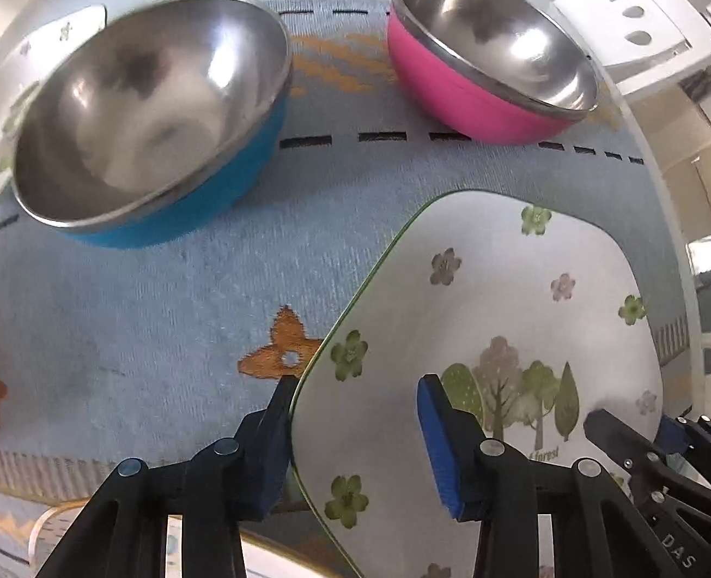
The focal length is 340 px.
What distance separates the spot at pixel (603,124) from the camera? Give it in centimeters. approximately 20.9 cm
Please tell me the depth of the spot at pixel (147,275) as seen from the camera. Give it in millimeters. approximately 134 mm
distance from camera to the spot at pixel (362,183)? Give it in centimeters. approximately 15.8 cm
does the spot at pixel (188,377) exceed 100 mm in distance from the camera yes
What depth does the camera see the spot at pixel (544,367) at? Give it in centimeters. approximately 13.4 cm
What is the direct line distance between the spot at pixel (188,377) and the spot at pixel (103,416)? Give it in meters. approximately 0.054 m
